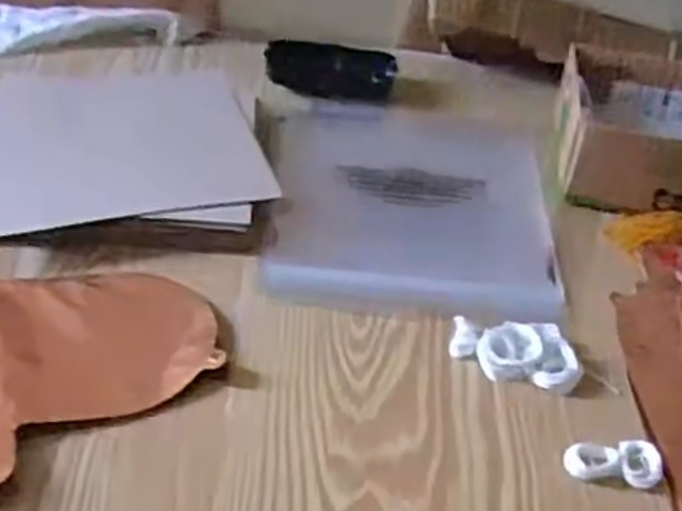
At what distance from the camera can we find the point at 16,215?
595 millimetres

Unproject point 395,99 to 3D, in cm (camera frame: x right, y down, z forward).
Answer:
(4.7, -13.2, 76.8)

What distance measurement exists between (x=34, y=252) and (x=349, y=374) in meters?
0.227

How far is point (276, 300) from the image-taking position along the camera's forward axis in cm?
58.1

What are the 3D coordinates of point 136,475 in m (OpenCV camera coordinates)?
(-0.107, 0.115, 0.475)

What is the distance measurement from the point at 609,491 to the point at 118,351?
28.9 cm

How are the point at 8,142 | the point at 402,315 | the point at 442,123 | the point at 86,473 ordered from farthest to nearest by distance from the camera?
the point at 442,123 → the point at 8,142 → the point at 402,315 → the point at 86,473

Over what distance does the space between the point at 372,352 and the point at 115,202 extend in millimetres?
212

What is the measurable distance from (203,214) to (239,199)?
1.09 inches

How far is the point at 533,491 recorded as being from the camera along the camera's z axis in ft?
1.604

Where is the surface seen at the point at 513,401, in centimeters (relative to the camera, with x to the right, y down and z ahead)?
(10.3, 8.7, 53.5)

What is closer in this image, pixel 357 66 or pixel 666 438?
pixel 666 438

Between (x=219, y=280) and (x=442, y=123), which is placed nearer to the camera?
(x=219, y=280)

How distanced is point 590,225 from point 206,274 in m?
0.289

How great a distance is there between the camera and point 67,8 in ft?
2.736

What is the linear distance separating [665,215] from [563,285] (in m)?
0.117

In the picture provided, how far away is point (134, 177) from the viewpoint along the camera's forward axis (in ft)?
2.115

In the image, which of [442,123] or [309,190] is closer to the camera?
[309,190]

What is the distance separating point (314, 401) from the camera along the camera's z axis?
20.52 inches

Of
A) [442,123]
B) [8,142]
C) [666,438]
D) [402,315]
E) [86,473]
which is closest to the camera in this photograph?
[86,473]

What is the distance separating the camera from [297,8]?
2.822 feet

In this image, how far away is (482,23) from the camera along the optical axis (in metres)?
0.798

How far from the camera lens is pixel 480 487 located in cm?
48.7
